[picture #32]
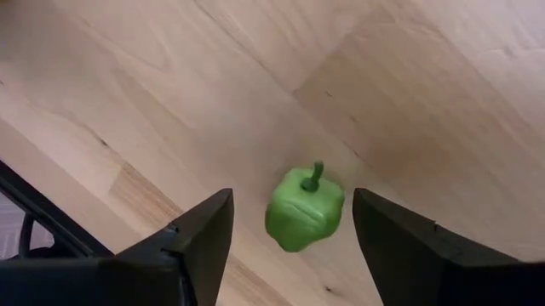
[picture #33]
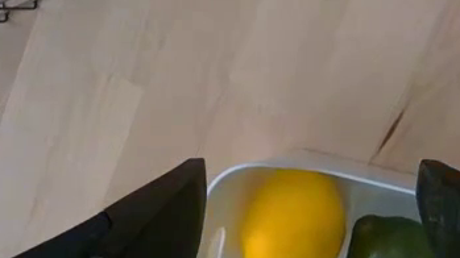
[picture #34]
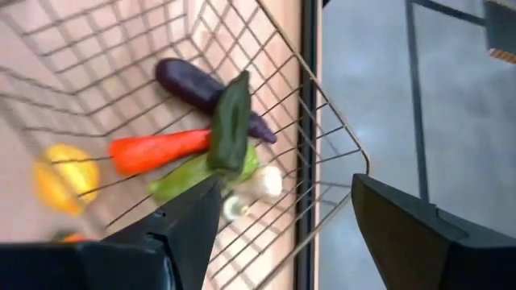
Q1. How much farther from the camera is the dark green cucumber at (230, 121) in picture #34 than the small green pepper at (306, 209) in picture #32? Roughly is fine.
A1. 179mm.

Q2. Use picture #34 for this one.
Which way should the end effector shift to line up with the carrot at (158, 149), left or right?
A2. Left.

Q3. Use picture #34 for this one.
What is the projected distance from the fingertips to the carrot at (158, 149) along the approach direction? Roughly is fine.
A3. 164mm.

